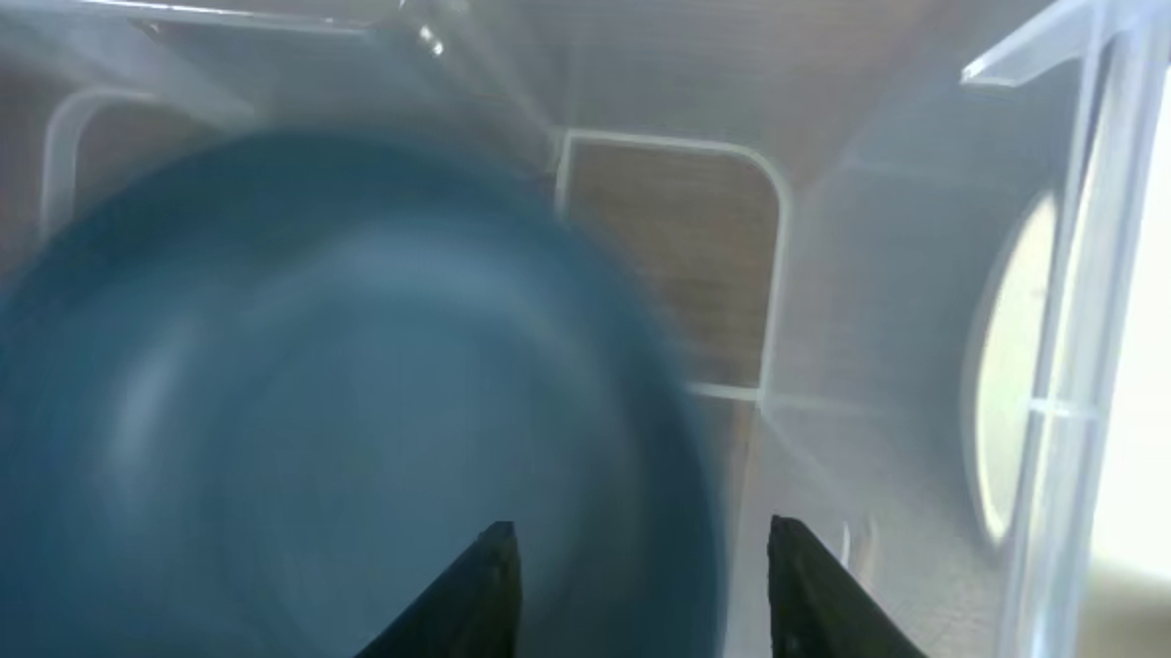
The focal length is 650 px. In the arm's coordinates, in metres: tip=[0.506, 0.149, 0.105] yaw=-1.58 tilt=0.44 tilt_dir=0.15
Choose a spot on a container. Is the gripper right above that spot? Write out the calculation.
Container: at (807, 127)
Going straight down, the gripper lands at: (655, 435)
Error right in the image ≈ 0.047 m
Error up in the image ≈ 0.095 m
Image right, in the arm's axes = (cos(yaw), sin(yaw)) = (cos(-1.58), sin(-1.58)) = (-0.009, -1.000)
Image up, in the arm's axes = (-sin(yaw), cos(yaw)) = (1.000, -0.009)
Move = error right × image right + error up × image up = 0.047 × (-0.009, -1.000) + 0.095 × (1.000, -0.009) = (0.095, -0.048) m
New position = tip + move = (0.506, 0.149) + (0.095, -0.048) = (0.601, 0.101) m
Distance to move = √(0.095² + (-0.048)²) = 0.106 m
Lined up (within 0.02 m)? 0.106 ≥ 0.02, so no
